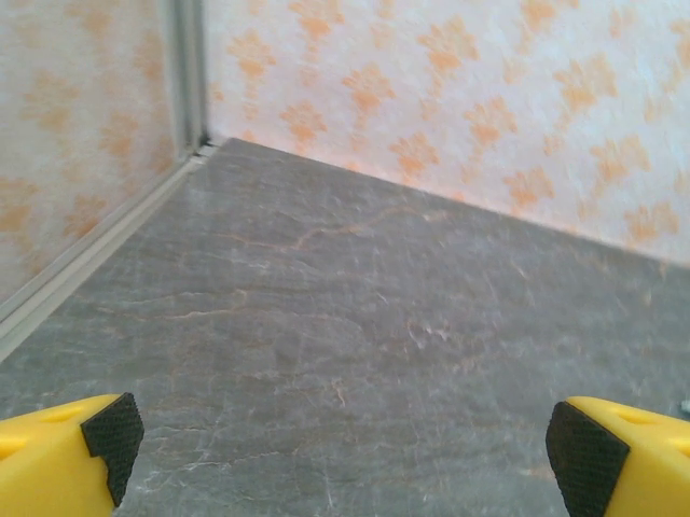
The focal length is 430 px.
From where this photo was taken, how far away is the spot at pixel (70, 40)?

35.4 cm

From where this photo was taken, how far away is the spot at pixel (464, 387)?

32.9 cm

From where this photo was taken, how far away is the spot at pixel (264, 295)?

36.5 cm

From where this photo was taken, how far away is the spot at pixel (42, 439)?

6.9 cm

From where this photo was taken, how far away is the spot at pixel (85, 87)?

38.4 cm

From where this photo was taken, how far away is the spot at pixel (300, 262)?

40.0 cm

